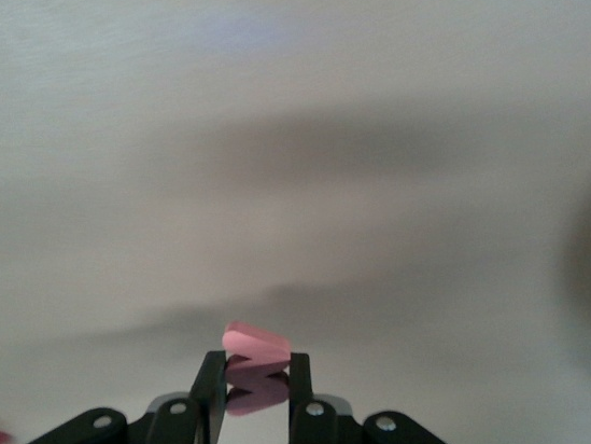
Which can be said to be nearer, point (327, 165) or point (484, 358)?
point (327, 165)

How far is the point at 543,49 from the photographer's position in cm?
17.5

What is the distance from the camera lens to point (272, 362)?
0.14 metres

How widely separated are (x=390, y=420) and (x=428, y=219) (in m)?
0.11

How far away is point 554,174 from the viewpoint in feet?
0.63

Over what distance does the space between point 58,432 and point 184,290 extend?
0.299 ft

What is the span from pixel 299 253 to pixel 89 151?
0.10 m

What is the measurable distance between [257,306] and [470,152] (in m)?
0.12

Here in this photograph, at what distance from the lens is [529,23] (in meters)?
0.17

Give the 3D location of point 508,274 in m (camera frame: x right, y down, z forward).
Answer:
(0.105, 0.026, 0.207)

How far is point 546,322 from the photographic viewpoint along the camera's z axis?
0.22 metres

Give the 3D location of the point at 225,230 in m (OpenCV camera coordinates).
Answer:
(-0.031, 0.004, 0.185)

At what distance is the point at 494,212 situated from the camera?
19.6 cm

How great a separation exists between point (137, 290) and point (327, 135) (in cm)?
11.1

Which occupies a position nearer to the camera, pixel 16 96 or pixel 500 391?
pixel 16 96

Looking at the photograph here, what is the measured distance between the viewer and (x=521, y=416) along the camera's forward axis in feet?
0.78

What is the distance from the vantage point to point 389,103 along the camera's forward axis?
0.576 ft

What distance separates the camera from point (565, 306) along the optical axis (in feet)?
0.71

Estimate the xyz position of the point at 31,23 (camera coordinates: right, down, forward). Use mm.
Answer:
(-99, -74, 153)

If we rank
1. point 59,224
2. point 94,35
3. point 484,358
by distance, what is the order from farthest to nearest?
point 484,358 > point 59,224 > point 94,35

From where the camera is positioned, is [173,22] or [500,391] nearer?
[173,22]

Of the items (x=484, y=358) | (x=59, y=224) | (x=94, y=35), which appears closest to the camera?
(x=94, y=35)

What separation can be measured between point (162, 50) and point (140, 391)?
16.1 cm
